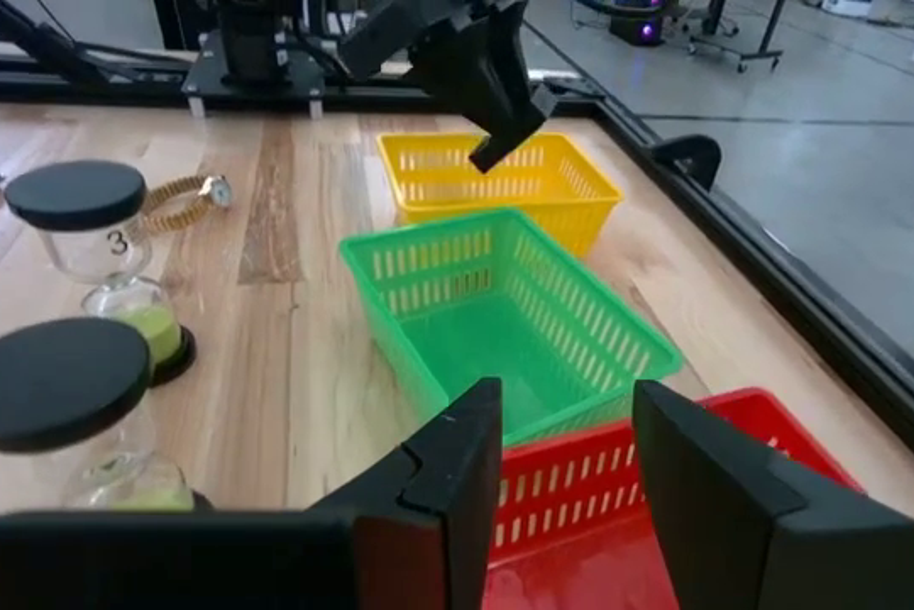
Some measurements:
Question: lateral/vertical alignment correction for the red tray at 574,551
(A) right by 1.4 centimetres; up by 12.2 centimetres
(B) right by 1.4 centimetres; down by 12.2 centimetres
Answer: (B)

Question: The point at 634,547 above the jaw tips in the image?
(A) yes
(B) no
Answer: (B)

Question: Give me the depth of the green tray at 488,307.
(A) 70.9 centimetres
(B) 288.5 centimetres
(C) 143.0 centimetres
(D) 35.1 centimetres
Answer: (D)

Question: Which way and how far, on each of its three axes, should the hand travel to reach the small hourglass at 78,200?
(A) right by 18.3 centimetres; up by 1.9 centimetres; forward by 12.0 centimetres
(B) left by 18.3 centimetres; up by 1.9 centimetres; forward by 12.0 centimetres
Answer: (B)

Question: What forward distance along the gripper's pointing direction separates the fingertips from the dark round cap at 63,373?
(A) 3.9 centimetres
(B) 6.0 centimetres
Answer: (A)

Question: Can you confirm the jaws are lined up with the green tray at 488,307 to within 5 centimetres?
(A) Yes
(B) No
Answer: (B)

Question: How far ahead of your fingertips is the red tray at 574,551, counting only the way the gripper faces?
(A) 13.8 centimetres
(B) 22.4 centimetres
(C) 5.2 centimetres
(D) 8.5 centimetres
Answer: (D)

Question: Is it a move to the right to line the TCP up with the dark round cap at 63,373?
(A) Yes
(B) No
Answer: (B)

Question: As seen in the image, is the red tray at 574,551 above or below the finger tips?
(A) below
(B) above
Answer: (A)

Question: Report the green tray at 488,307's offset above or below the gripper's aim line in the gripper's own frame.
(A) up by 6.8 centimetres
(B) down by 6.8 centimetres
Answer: (B)

